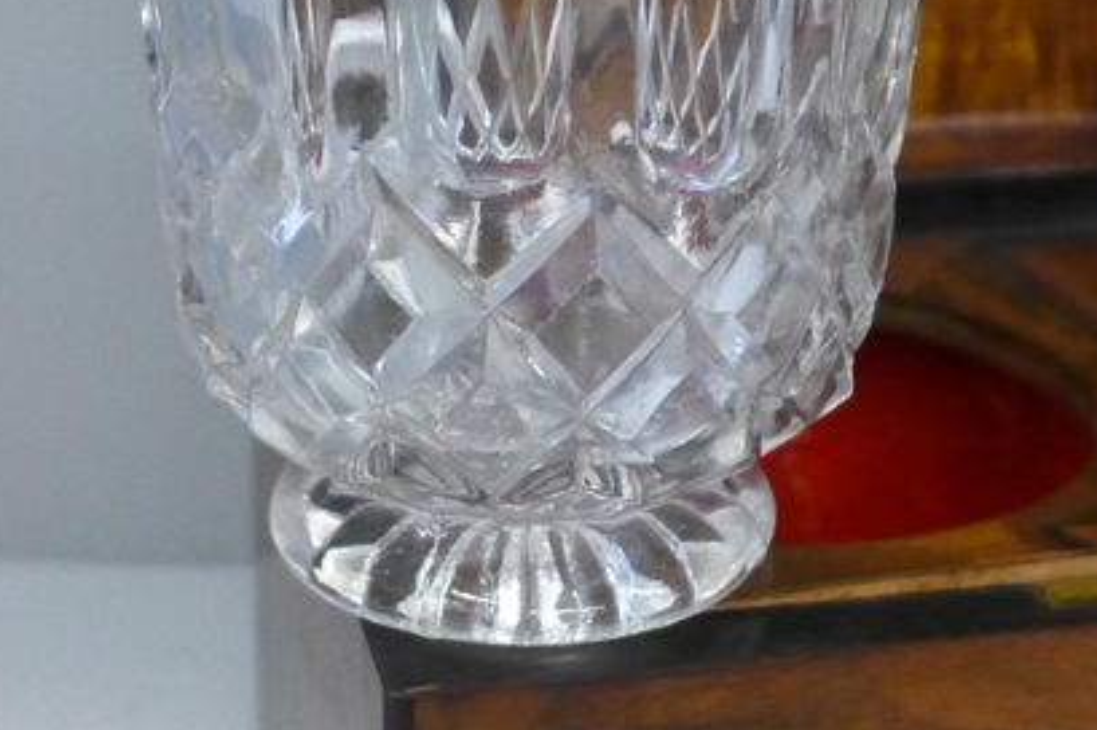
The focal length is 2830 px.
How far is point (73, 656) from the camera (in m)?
0.487
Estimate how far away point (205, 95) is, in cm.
34.2
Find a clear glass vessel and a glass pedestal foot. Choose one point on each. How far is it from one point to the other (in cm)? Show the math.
Clear glass vessel: at (527, 76), depth ≈ 32.7 cm
Glass pedestal foot: at (524, 562), depth ≈ 35.2 cm
Gap in the image plane ≈ 6.0 cm
Depth gap = 35.2 − 32.7 = 2.5 cm
Straight-line distance = √(gap in the image plane² + depth gap²) = √(6.0² + 2.5²) = 6.5 cm
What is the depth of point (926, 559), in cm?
36.4
